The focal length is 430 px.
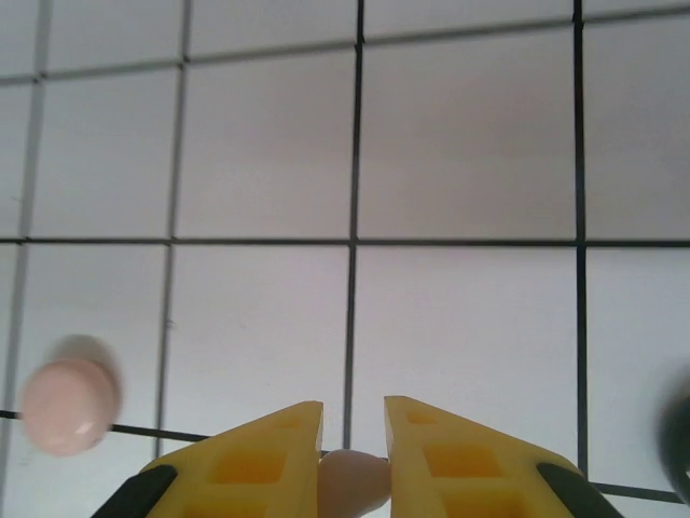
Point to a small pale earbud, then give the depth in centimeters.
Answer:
(353,477), 9.1 centimeters

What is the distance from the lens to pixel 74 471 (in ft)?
0.748

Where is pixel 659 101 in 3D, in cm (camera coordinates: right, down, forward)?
(13.3, -6.8, 17.9)

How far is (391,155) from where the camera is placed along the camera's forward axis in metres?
0.203

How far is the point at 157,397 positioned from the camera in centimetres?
22.0

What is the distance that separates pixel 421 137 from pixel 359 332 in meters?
0.096

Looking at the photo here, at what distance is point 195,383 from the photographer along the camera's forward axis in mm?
216

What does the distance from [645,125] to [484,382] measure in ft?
0.424

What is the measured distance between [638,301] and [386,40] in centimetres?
16.5

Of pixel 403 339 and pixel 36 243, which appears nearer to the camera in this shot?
pixel 403 339

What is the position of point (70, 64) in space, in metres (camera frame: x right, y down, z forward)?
(-0.165, -0.120, 0.253)

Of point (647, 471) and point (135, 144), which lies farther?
point (135, 144)

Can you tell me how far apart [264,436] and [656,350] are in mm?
172

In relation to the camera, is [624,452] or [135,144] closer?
[624,452]

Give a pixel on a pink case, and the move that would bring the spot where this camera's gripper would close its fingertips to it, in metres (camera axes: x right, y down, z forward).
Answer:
(70,404), offset (-0.140, 0.036, 0.119)

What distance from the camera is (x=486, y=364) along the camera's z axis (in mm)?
186

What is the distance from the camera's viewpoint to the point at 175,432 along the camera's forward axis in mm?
217

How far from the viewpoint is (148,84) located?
23.9 cm

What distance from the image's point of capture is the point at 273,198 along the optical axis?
21.5 centimetres
